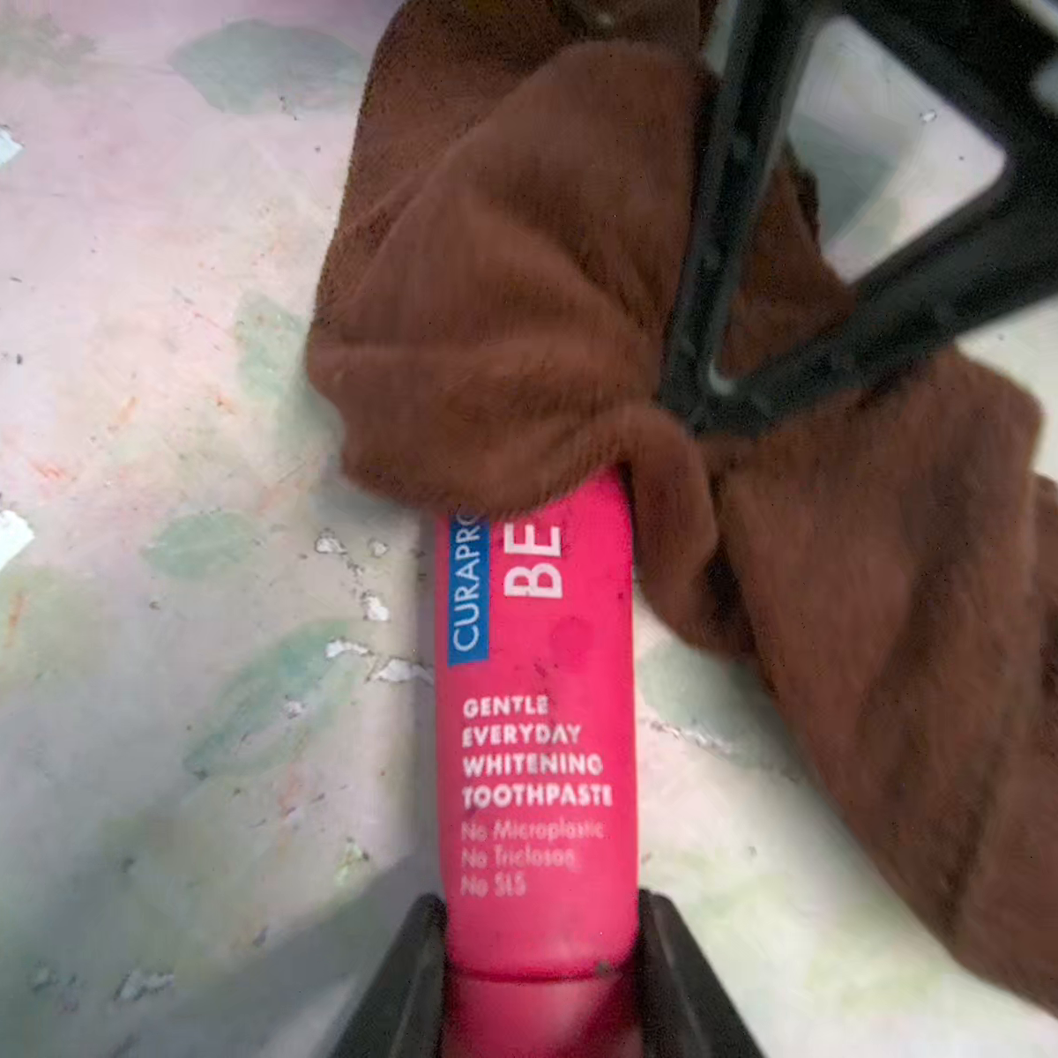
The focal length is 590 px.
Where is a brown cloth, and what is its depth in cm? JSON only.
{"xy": [862, 548], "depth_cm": 10.3}
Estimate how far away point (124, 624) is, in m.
0.11
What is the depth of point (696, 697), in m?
0.11
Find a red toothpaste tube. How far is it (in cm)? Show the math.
Pixel: (533, 578)
Endpoints: (438, 767), (634, 763)
Size in pixels = √((634 - 438)² + (767 - 763)²) = 196 px
True size ≈ 2.9 cm
Distance = focal length · true size / size in pixels = 590 · 2.9 / 196 = 8.7 cm
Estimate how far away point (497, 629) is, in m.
0.09
